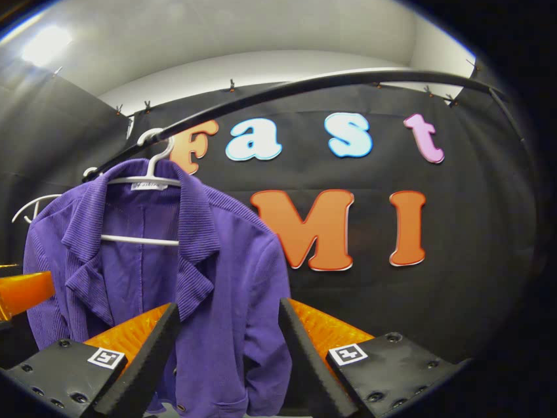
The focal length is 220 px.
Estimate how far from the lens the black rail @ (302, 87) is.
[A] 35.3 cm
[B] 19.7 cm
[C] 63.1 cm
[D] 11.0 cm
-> [B]
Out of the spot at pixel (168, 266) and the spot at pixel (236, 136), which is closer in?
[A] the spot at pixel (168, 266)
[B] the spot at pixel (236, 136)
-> [A]
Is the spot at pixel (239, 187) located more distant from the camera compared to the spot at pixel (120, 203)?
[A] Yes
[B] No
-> [A]
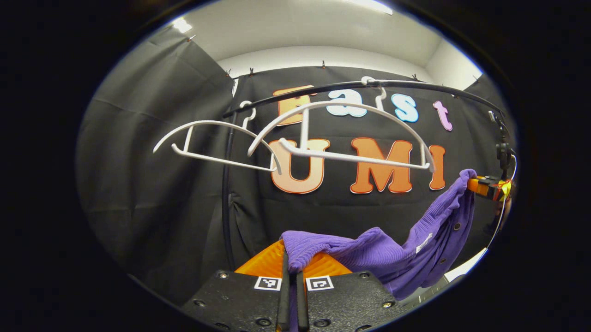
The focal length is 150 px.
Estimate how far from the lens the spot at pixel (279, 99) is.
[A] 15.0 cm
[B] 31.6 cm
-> [B]
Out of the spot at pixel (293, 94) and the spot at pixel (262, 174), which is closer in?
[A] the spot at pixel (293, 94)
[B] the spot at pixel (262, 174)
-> [A]
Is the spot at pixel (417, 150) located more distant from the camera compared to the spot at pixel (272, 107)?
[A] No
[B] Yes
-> [A]
